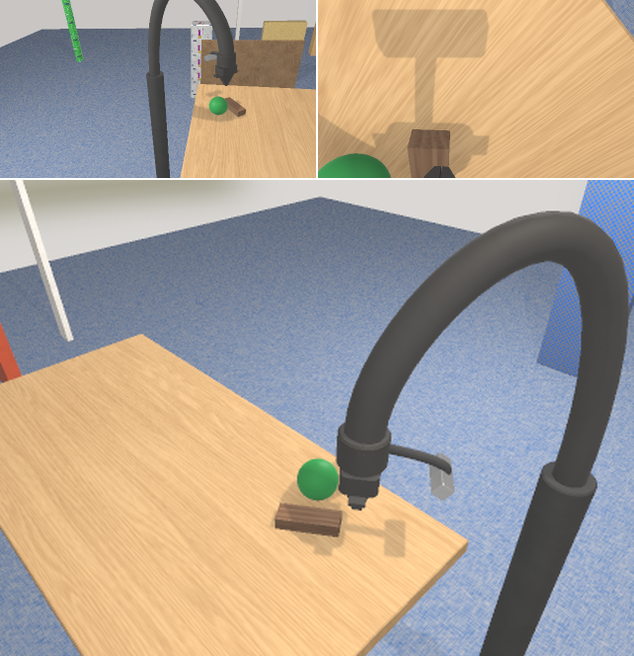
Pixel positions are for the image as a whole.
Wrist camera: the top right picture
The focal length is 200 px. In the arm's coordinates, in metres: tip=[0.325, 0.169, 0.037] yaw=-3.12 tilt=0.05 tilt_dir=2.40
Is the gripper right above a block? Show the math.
Block: pixel (427, 151)
Where the gripper would land: (446, 108)
Gap right in the image ≈ -0.016 m
Gap up in the image ≈ -0.029 m
Image right, in the arm's axes = (cos(yaw), sin(yaw)) = (cos(-3.12), sin(-3.12)) = (-1.000, -0.022)
Image up, in the arm's axes = (-sin(yaw), cos(yaw)) = (0.022, -1.000)
Move = gap right × image right + gap up × image up = -0.016 × (-1.000, -0.022) + (-0.029) × (0.022, -1.000) = (0.015, 0.029) m
New position = tip + move = (0.325, 0.169) + (0.015, 0.029) = (0.340, 0.198) m
Distance to move = √(0.015² + 0.029²) = 0.033 m
Lined up (within 0.02 m)? 0.033 ≥ 0.02, so no
